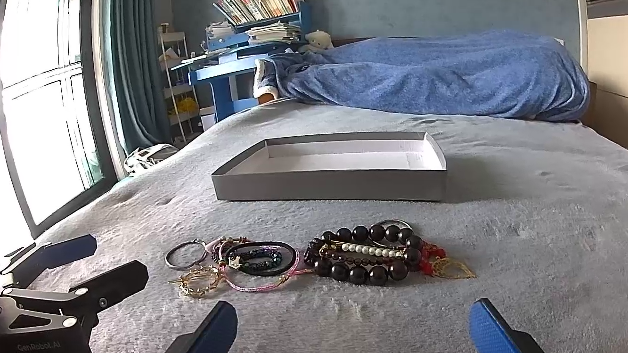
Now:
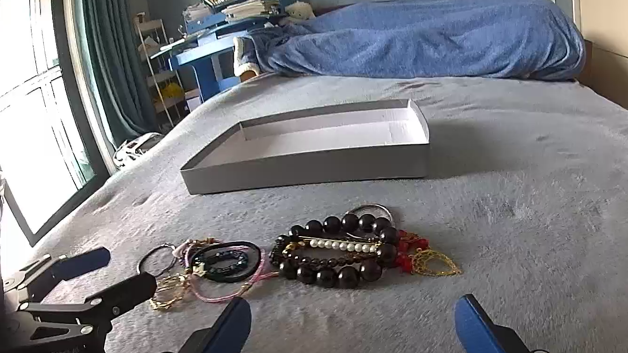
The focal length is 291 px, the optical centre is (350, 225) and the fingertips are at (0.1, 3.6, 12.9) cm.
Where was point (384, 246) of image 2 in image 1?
[410, 251]
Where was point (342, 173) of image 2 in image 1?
[365, 192]
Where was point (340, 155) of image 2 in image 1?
[364, 175]
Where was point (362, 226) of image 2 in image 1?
[388, 235]
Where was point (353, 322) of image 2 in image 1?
[383, 311]
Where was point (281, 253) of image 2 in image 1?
[317, 252]
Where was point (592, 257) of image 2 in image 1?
[587, 270]
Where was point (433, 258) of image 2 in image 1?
[450, 265]
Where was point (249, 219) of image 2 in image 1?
[280, 225]
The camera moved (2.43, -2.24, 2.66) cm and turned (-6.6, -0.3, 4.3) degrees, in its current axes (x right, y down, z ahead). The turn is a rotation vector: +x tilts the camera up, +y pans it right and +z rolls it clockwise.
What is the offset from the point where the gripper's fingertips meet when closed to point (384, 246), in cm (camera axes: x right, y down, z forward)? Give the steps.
Match in image 1: (410, 251)
Lens distortion: small
With the camera's turn undone = (410, 251) rotated by (6.6, 0.3, -4.3) degrees = (412, 213)
Disparity in y = 213 − 246 = -33 px
Pixels from centre = 213 − 225 = -12 px
Depth = (focal length × move down − pixels from centre × move ahead) ÷ disparity = (291 × (-2.24) − (-12) × 2.66) ÷ (-33) = (-651.84 − (-31.92)) ÷ (-33) = -619.92 ÷ (-33) = 18.8 cm
Right of the camera = (x − centre x) × depth ÷ focal length = (384 − 350) × 18.8 ÷ 291 = 2.2 cm
Down from the camera = (y − centre y) × depth ÷ focal length = (246 − 225) × 18.8 ÷ 291 = 1.4 cm
From the fingertips = (right, down, depth) − fingertips = (2.2, 1.4, 18.8) − (0.1, 3.6, 12.9) = (2.1, -2.2, 5.9) cm
Between the fingers? no
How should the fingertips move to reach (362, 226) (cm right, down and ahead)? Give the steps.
Match in image 1: (388, 235)
Lens distortion: small
With the camera's turn undone = (388, 235) rotated by (6.6, 0.3, -4.3) degrees = (389, 198)
Disparity in y = 198 − 226 = -28 px
Pixels from centre = 198 − 225 = -27 px
Depth = (focal length × move down − pixels from centre × move ahead) ÷ disparity = (291 × (-2.24) − (-27) × 2.66) ÷ (-28) = (-651.84 − (-71.82)) ÷ (-28) = -580.02 ÷ (-28) = 20.7 cm
Right of the camera = (x − centre x) × depth ÷ focal length = (362 − 350) × 20.7 ÷ 291 = 0.9 cm
Down from the camera = (y − centre y) × depth ÷ focal length = (226 − 225) × 20.7 ÷ 291 = 0.1 cm
From the fingertips = (right, down, depth) − fingertips = (0.9, 0.1, 20.7) − (0.1, 3.6, 12.9) = (0.8, -3.5, 7.8) cm
Between the fingers? no
